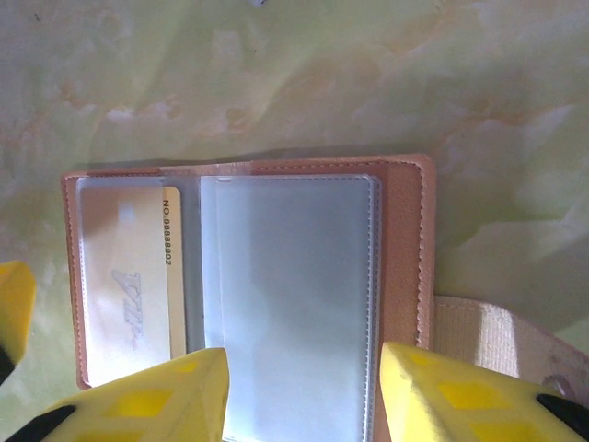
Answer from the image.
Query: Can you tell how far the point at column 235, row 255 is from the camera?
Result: 13.2 cm
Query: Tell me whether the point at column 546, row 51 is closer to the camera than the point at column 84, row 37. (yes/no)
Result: yes
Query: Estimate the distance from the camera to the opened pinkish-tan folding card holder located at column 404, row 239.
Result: 11.0 cm
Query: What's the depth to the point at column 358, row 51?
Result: 11.1 cm
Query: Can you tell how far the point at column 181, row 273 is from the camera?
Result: 14.3 cm
